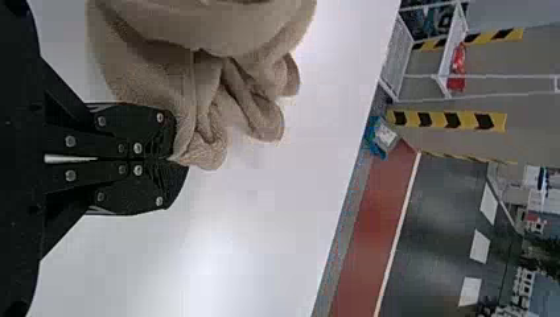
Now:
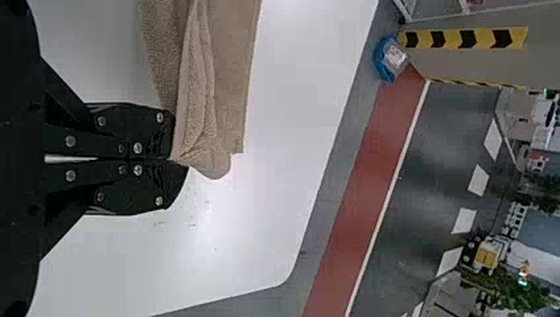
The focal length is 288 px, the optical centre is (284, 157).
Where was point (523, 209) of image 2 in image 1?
[530, 275]
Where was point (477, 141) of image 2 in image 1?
[473, 207]
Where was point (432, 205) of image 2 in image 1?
[434, 276]
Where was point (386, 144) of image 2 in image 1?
[382, 217]
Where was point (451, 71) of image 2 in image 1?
[440, 147]
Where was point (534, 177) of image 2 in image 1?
[536, 240]
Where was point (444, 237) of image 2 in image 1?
[451, 309]
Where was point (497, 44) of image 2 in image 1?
[480, 126]
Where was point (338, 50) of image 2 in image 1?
[327, 180]
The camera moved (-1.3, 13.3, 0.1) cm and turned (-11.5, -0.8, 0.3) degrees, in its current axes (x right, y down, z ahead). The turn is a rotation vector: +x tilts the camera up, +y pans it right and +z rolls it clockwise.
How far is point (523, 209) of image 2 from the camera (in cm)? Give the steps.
Same point in image 1: (530, 275)
Lens distortion: small
With the camera's turn undone = (530, 275) rotated by (11.5, 0.8, -0.3) degrees = (523, 212)
Parallax in y = 212 - 209 = 3 px, too small to triangulate
Depth by eye ≈ 1084.3 cm
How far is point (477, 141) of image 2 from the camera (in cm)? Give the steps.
Same point in image 1: (473, 207)
Lens distortion: small
With the camera's turn undone = (473, 207) rotated by (11.5, 0.8, -0.3) degrees = (476, 148)
Parallax in y = 148 - 141 = 7 px, too small to triangulate
Depth by eye ≈ 517.4 cm
